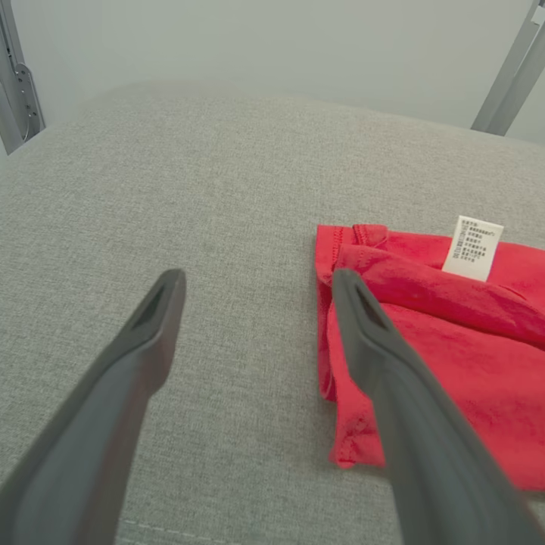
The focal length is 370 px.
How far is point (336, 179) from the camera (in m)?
0.313
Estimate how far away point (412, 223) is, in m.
0.278
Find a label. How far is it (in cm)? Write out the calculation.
Pixel: (478, 233)
Edge pixels: (464, 276), (481, 220)
Size in the image = sqrt((481 - 464)^2 + (276 - 220)^2) = 59 px
True size: about 3.1 cm
Distance = focal length * true size / size in the image = 370 * 3.1 / 59 = 19.4 cm
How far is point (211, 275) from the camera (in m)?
0.229
